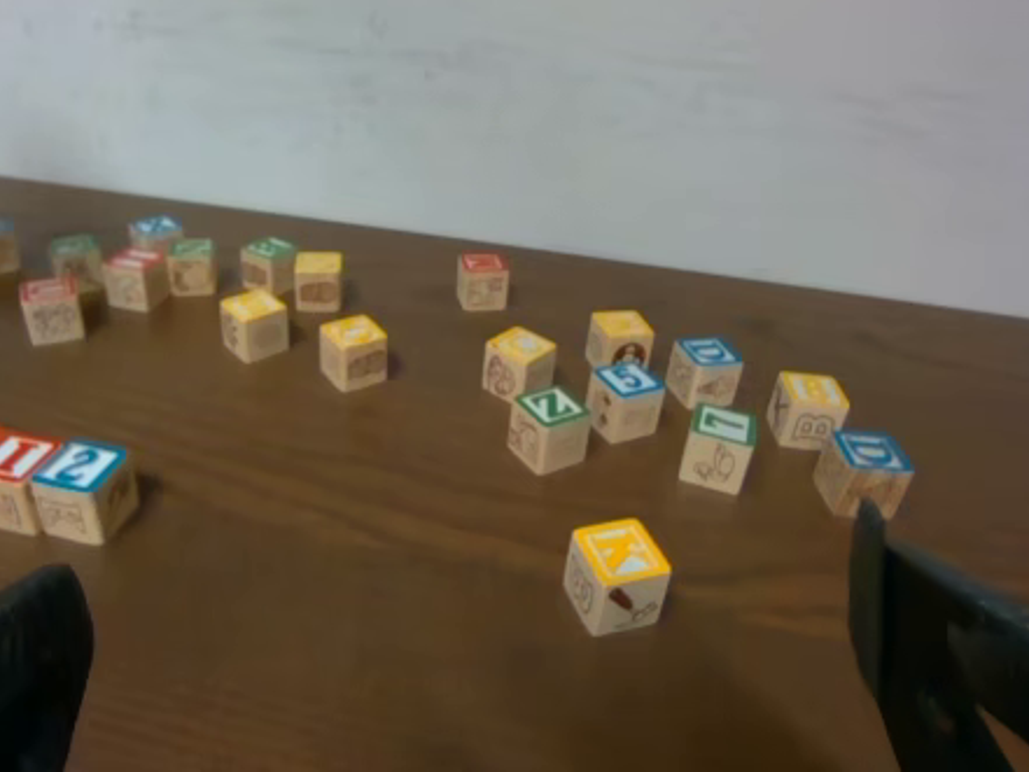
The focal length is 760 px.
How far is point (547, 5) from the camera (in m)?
0.538
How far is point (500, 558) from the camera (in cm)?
33.3
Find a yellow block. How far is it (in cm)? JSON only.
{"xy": [614, 542], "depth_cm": 30.3}
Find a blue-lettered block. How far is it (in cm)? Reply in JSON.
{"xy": [864, 469], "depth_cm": 35.3}
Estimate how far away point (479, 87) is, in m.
0.575
